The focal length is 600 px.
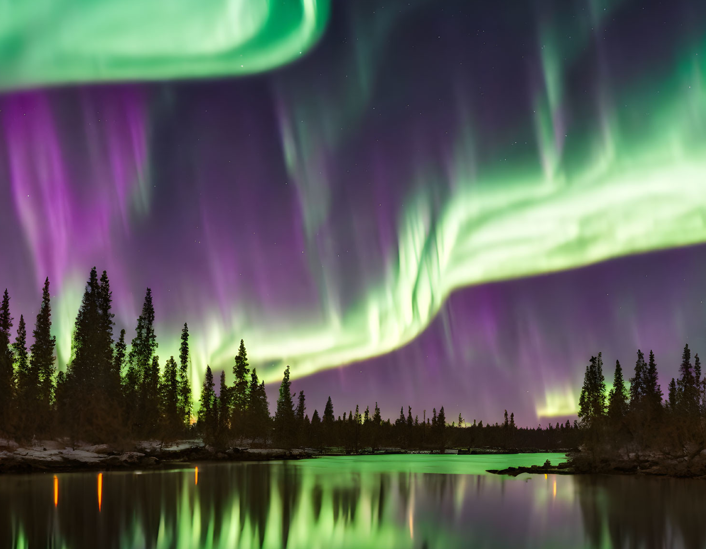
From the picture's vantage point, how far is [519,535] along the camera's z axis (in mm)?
27110

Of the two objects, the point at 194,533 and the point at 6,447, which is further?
the point at 6,447

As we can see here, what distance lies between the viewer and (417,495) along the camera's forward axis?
47.1 meters

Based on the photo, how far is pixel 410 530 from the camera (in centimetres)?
2727

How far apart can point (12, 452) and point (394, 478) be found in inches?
1621

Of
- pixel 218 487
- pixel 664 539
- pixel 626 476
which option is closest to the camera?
pixel 664 539

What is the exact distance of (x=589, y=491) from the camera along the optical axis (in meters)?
53.4

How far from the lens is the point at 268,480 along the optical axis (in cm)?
5863

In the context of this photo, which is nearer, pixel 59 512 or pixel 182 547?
pixel 182 547

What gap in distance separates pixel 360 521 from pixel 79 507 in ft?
47.8

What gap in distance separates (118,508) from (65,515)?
3588 millimetres

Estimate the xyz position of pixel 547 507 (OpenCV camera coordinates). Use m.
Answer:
(12.76, 15.27, 39.42)

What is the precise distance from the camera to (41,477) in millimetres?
50591

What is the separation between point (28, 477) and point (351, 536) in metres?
37.7

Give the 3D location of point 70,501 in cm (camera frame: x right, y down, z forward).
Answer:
(-1567, 1261, 3282)

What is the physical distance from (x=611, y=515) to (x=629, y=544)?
1088 cm

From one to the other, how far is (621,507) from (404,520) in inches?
683

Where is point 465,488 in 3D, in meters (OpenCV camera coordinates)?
(10.38, 19.78, 55.38)

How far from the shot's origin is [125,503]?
3294 centimetres

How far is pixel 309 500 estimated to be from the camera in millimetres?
39447

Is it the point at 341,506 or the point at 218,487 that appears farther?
the point at 218,487

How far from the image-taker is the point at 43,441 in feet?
253

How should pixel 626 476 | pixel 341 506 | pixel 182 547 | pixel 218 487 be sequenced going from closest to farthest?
pixel 182 547, pixel 341 506, pixel 218 487, pixel 626 476
